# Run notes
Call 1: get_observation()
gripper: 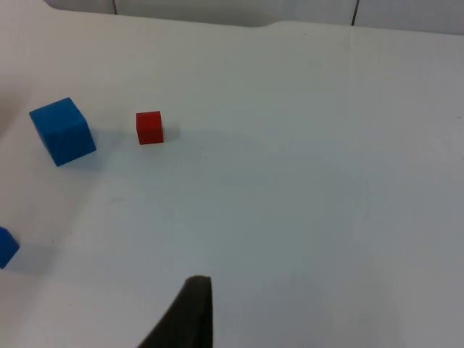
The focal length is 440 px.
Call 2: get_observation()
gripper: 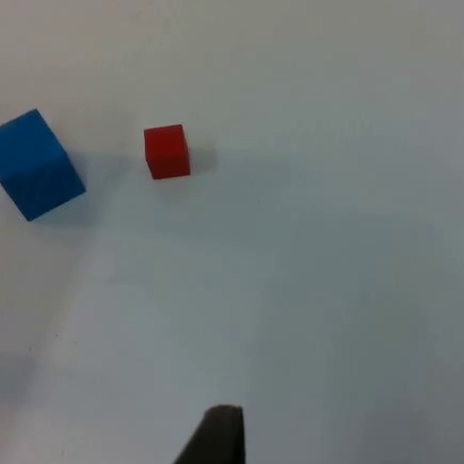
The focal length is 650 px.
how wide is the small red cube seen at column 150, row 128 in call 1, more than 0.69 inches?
yep

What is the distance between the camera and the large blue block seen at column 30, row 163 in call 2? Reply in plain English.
The large blue block seen at column 30, row 163 in call 2 lies at roughly 17.9 inches from the camera.

